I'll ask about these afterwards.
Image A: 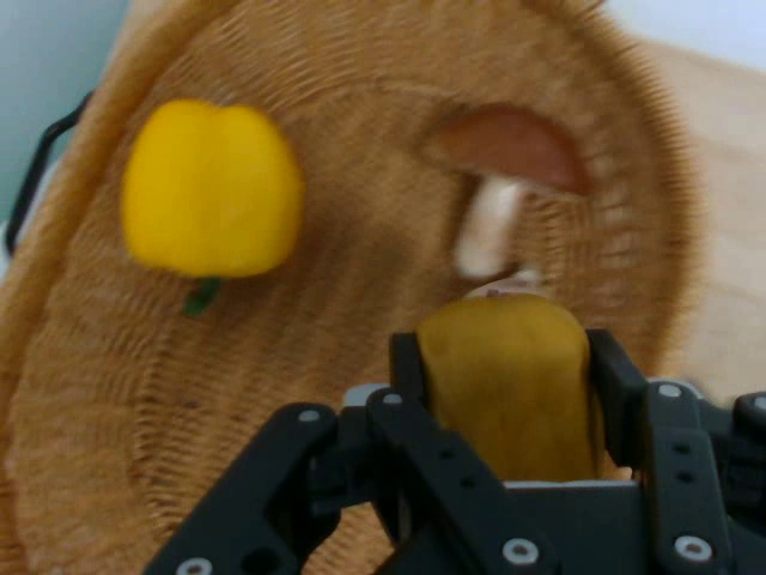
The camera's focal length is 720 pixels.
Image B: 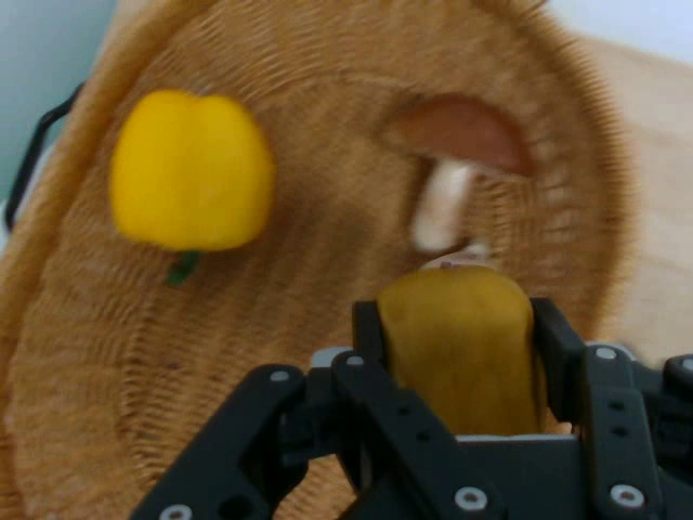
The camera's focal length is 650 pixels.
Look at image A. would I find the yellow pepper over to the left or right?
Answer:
left
